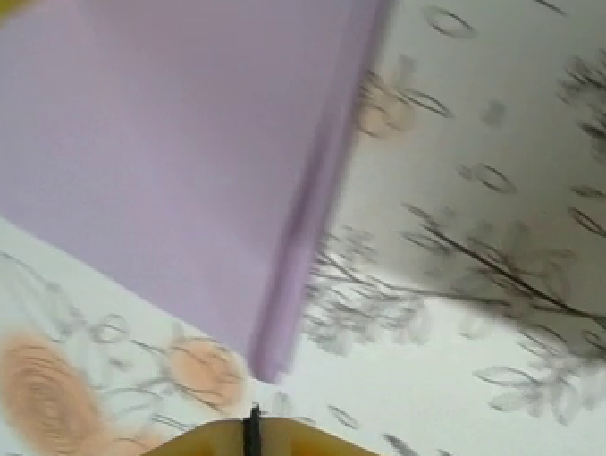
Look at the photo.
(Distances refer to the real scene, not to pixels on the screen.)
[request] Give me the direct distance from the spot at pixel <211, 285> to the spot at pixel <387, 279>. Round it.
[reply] 4 centimetres.
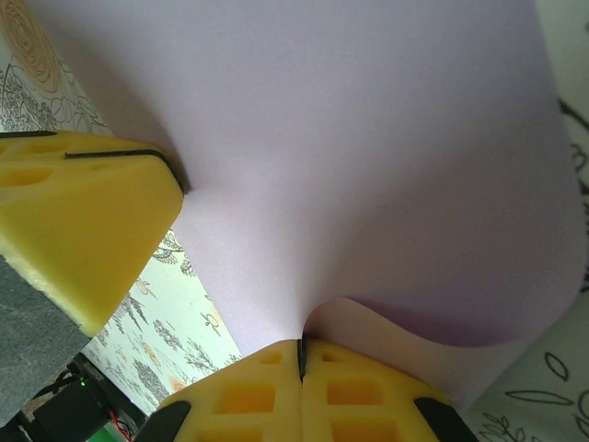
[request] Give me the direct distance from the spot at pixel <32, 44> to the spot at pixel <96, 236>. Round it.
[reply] 9 centimetres.
